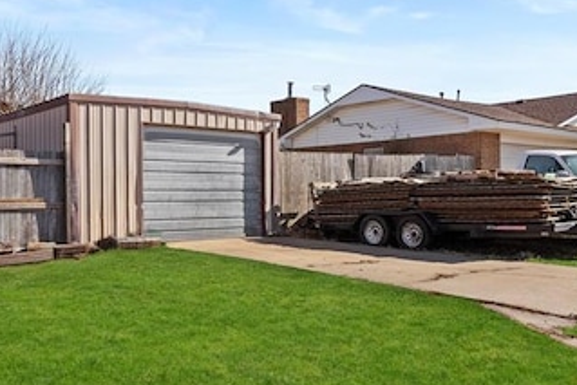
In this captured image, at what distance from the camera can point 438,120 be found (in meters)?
20.0

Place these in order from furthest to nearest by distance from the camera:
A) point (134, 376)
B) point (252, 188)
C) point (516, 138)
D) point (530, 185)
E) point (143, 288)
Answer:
1. point (516, 138)
2. point (252, 188)
3. point (530, 185)
4. point (143, 288)
5. point (134, 376)

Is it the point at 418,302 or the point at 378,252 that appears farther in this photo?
the point at 378,252

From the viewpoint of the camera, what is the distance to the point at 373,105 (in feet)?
72.2

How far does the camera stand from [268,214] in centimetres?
1414

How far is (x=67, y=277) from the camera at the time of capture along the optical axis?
8.57 m

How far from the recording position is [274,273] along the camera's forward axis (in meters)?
8.73

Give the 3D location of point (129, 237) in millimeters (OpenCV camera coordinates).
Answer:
(-2810, 806, 11832)

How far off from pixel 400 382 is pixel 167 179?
8.77 metres

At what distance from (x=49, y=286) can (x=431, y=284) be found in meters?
4.61

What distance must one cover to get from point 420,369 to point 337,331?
1145mm

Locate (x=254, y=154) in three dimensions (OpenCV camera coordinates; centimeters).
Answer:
(-71, -79, 1397)

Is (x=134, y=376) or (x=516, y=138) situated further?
(x=516, y=138)

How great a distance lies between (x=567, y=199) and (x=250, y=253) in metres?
5.52

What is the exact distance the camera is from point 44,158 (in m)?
11.2

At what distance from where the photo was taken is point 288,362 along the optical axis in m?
4.99

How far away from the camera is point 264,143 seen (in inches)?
553

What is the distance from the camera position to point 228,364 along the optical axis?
493cm

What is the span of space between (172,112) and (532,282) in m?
7.27

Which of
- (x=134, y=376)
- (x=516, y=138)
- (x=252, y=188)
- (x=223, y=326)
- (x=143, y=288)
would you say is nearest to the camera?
(x=134, y=376)

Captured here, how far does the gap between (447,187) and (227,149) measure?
14.8 ft

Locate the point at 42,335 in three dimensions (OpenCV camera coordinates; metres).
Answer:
(-2.08, 1.22, 5.69)

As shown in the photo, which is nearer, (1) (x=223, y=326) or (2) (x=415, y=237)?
(1) (x=223, y=326)
